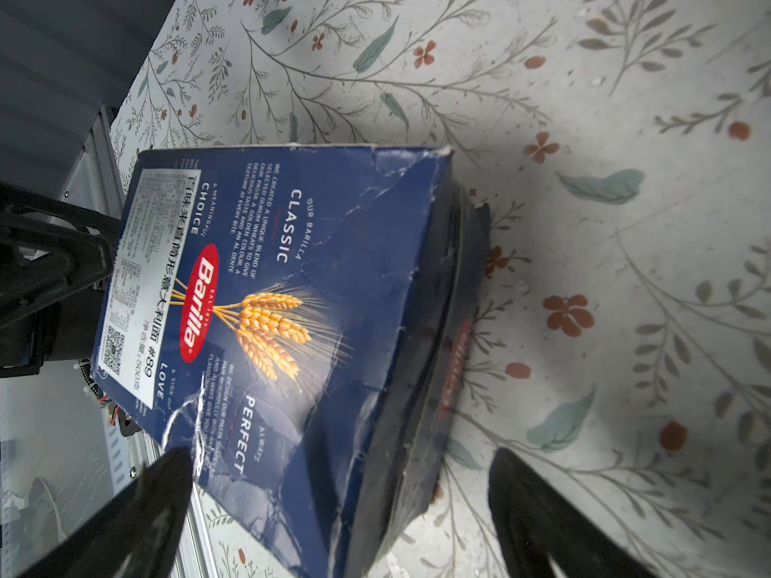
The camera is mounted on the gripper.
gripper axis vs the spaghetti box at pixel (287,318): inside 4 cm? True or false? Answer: True
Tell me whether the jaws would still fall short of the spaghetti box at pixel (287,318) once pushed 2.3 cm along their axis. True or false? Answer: True
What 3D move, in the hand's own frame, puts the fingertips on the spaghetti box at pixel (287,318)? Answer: Left: 1.8 cm, then up: 2.1 cm, then forward: 4.2 cm
